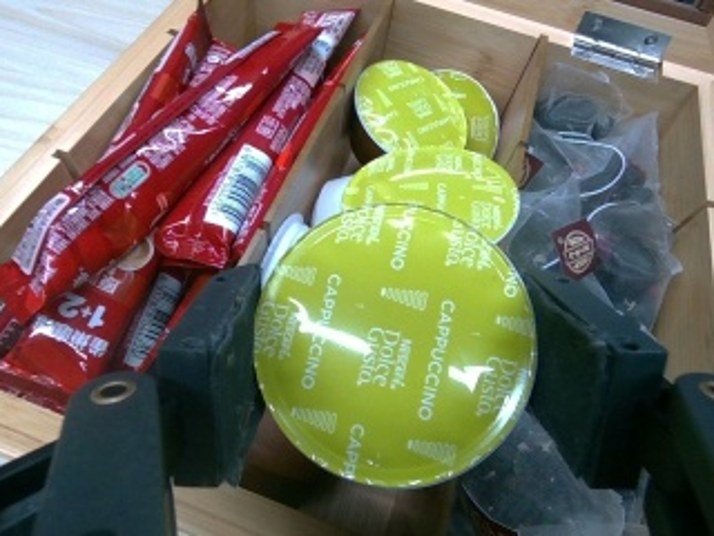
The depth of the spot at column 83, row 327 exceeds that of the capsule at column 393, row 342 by 57 mm.
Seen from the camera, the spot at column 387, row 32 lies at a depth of 225 mm.
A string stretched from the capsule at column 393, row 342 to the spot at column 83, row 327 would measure 103 mm.
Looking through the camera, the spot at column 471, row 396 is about 81 mm away.
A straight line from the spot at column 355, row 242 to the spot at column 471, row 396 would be 32 mm long.
